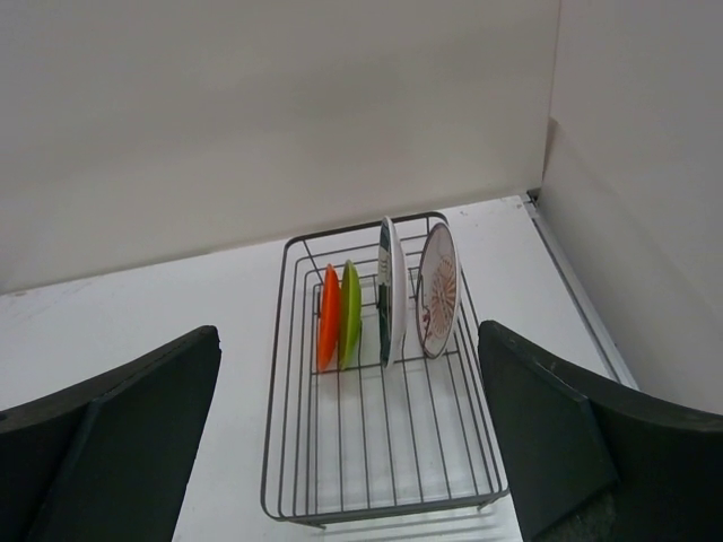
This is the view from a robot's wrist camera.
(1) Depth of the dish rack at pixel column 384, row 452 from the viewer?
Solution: About 549 mm from the camera.
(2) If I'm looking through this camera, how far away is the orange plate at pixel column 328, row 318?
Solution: 551 mm from the camera.
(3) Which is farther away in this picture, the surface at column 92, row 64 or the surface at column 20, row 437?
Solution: My answer is the surface at column 92, row 64.
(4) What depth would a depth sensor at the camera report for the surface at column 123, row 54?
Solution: 629 mm or so.
